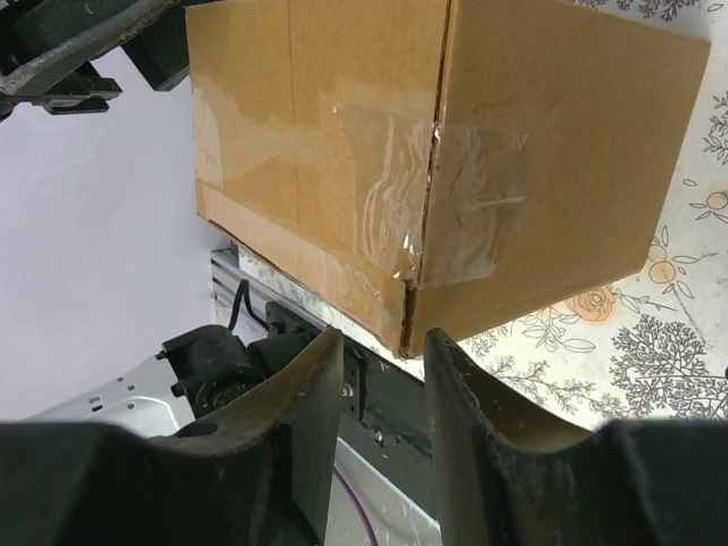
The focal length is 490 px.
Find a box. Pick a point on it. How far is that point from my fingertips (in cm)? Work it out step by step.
Where the fingertips would meet: at (382, 339), depth ≈ 14.9 cm
Box: at (439, 137), depth ≈ 13.2 cm
Ahead = object depth - fingertip depth = 13.2 - 14.9 = -1.7 cm
Right of the fingertips ≈ 1.5 cm
Down from the fingertips ≈ -5.6 cm
Distance = √(ahead² + right² + down²) = √((-1.7)² + 1.5² + (-5.6)²) = 6.0 cm
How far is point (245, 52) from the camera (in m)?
0.20
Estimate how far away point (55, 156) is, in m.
0.61
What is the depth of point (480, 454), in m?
0.06
